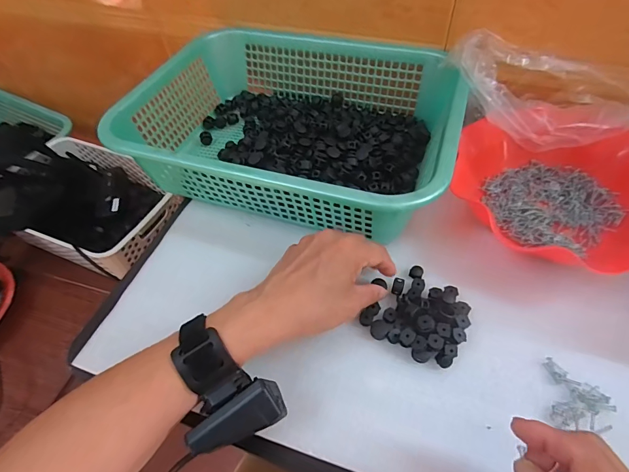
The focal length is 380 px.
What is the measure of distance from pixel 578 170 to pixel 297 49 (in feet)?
1.314

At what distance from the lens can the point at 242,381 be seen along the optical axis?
29.1 cm

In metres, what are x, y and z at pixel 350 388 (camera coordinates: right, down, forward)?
(0.032, 0.135, 0.337)

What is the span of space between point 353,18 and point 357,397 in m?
0.477

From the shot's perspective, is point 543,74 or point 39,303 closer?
point 543,74

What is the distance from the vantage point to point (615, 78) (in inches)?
18.07

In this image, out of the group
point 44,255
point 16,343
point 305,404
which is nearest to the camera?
point 305,404

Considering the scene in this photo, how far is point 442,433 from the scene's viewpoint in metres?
0.316

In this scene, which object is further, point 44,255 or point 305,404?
point 44,255

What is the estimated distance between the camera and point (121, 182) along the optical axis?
0.718 metres

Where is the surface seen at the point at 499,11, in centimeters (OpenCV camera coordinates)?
(22.3, -27.1, 46.1)

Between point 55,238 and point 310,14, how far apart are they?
0.534 metres

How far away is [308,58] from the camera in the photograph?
55.6 centimetres

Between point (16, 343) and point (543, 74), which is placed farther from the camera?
point (16, 343)

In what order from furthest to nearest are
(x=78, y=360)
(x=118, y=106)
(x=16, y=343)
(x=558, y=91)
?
(x=16, y=343) → (x=558, y=91) → (x=118, y=106) → (x=78, y=360)

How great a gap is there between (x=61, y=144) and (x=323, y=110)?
512mm

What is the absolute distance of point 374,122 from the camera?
539 mm

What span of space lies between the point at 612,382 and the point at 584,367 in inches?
0.83

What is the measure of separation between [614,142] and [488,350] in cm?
29.0

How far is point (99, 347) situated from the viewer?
1.228 feet

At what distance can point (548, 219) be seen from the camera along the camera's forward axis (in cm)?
42.1

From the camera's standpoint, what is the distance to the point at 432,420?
32.3 cm

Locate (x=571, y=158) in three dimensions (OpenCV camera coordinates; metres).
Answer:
(0.312, -0.094, 0.463)
